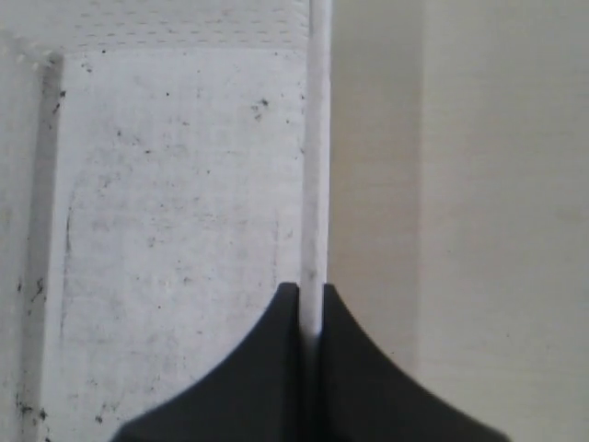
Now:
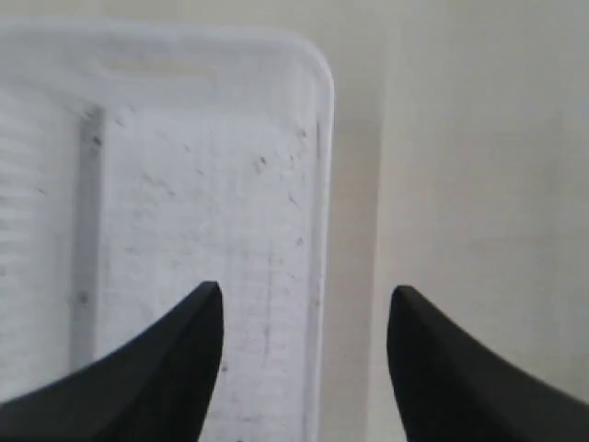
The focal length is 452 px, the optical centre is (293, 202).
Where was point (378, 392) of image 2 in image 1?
hidden
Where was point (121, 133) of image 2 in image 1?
[85, 77]
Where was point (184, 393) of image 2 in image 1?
on the gripper
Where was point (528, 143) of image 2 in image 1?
out of view
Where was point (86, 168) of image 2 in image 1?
[44, 124]
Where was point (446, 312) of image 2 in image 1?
[515, 298]
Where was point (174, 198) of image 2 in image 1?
[152, 157]
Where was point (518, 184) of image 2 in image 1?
out of view
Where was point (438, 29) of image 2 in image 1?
out of view
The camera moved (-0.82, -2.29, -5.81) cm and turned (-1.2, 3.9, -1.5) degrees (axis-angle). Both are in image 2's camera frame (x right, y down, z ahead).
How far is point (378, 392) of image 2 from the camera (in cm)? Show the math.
Same point in image 1: hidden, so can't triangulate
Depth by eye ~ 24.6 cm
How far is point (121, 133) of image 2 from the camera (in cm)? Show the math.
Same point in image 1: (85, 77)
Lens distortion: small
With the camera's turn undone = (85, 77) rotated by (1.2, -3.9, 1.5) degrees = (49, 56)
Shift in y = 56 - 133 = -77 px
Pixels from centre = 56 - 202 = -146 px
Depth = (focal length * move down - pixels from centre * move ahead) / shift = (452 * (-2.29) - (-146) * (-5.81)) / (-77) = (-1035.08 - 848.26) / (-77) = -1883.34 / (-77) = 24.5 cm
